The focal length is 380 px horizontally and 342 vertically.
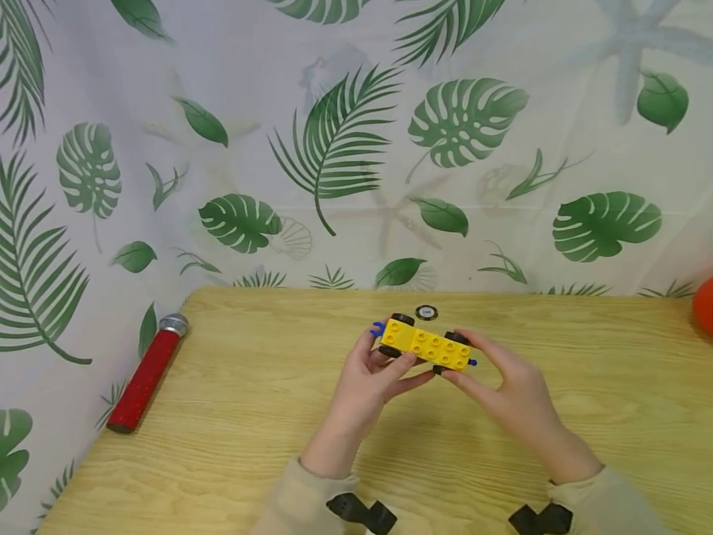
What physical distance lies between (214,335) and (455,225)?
1.577 ft

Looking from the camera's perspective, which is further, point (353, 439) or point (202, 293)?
point (202, 293)

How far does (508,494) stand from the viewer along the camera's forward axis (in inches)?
18.27

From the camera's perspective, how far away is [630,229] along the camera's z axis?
60.5 cm

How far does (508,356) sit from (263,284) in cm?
53.0

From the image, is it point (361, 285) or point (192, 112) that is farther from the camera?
point (361, 285)

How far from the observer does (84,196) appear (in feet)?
1.576

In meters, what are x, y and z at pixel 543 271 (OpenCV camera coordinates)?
(0.325, 0.008, 0.690)

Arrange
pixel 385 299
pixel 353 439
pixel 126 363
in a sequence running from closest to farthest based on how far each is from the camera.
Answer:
1. pixel 353 439
2. pixel 126 363
3. pixel 385 299

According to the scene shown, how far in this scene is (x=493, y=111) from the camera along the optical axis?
20.06 inches

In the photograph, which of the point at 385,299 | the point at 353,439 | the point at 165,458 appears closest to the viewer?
the point at 353,439

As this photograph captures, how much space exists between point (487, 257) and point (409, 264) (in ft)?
0.445

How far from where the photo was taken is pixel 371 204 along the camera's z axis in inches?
25.16

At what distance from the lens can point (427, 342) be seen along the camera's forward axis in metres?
0.423

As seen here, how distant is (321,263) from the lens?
739 millimetres

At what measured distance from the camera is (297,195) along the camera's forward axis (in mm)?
632

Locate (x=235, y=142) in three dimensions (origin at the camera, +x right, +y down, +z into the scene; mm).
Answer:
(-183, -209, 568)

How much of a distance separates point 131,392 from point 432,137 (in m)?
0.622

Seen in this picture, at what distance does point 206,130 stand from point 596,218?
1.970 feet

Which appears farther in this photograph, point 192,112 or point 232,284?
point 232,284

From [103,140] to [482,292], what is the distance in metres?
0.672

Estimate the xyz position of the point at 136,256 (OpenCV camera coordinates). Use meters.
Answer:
(-0.354, -0.019, 0.599)

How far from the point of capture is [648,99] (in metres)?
0.477
